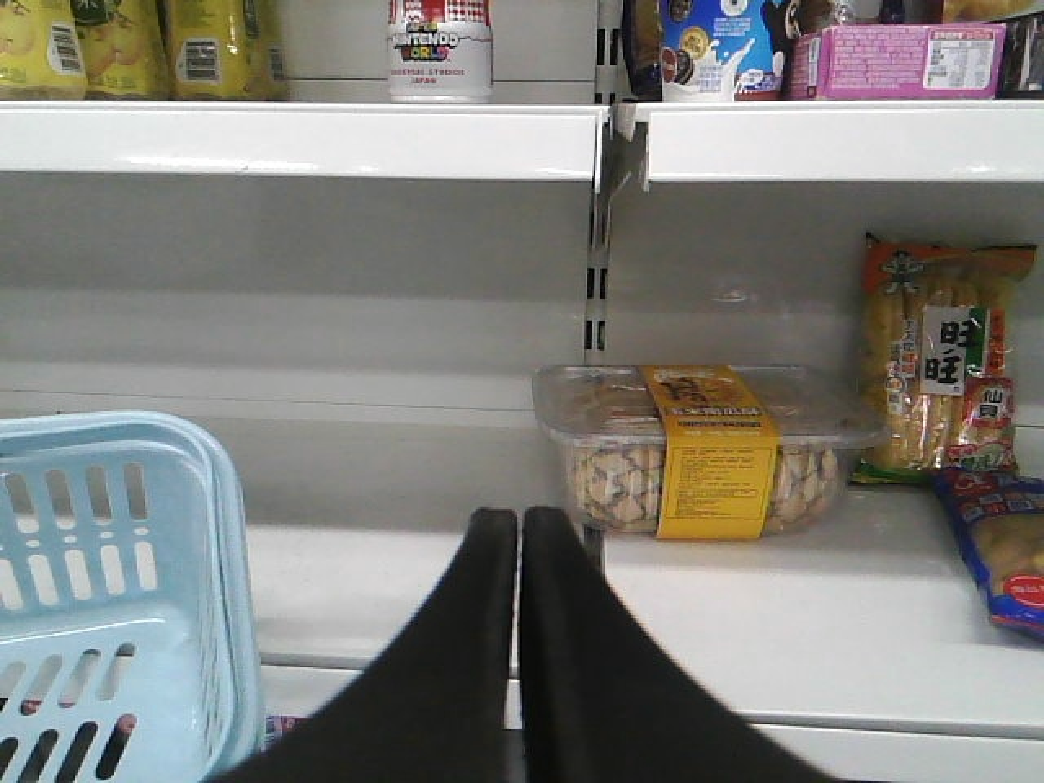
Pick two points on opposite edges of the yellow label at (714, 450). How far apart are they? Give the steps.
True size ≈ 7.3 cm
Edges: (666, 455), (778, 444)
Size in the image = √((778 − 666)² + (455 − 444)²) = 113 px
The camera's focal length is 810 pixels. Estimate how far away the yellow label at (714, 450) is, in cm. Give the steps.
Distance from the camera = focal length × true size ÷ size in the image = 810 × 7.3 ÷ 113 = 52.3 cm
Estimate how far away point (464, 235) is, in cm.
71.8
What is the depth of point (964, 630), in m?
0.475
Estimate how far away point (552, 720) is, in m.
0.069
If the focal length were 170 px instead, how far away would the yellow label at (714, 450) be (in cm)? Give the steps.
Distance from the camera = focal length × true size ÷ size in the image = 170 × 7.3 ÷ 113 = 11.0 cm
